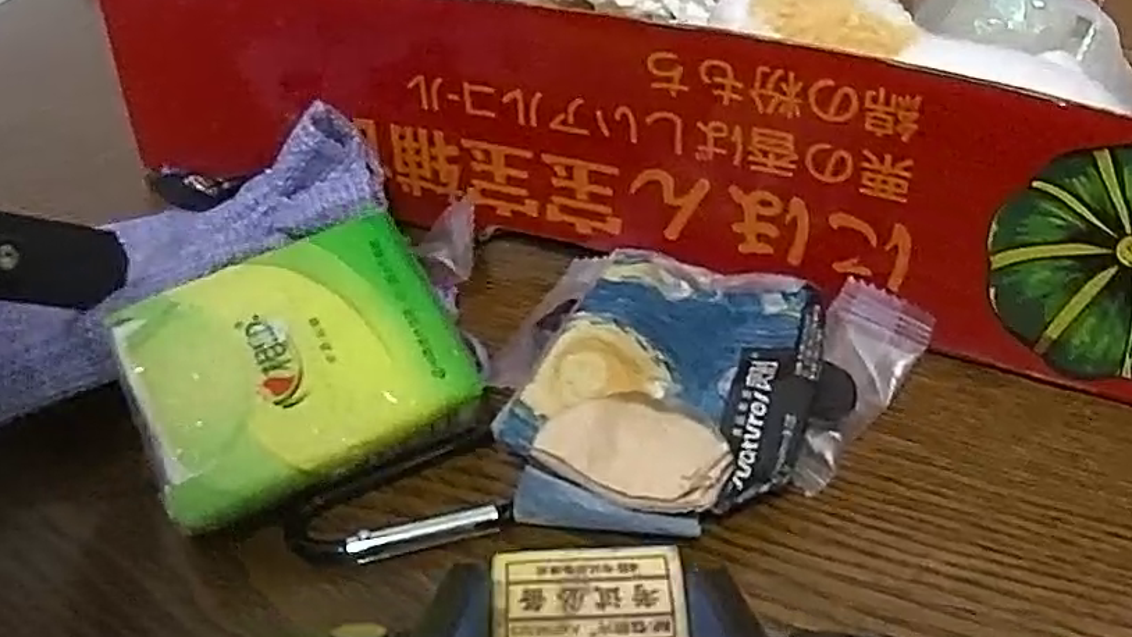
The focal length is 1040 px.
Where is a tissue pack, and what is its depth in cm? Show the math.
Position in the image: (274, 372)
Edges: (143, 430), (438, 303)
Span in the image = √((438 − 143)² + (430 − 303)²) = 321 px
True span ≈ 6.4 cm
Distance = focal length × true span / span in the image = 1040 × 6.4 / 321 = 20.7 cm
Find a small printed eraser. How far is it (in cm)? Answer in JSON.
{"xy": [575, 616], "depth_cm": 15.0}
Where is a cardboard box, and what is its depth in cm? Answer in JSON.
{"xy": [1077, 245], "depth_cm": 19.9}
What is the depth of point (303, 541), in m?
0.191
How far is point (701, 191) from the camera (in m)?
0.233
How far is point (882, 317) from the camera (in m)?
0.216
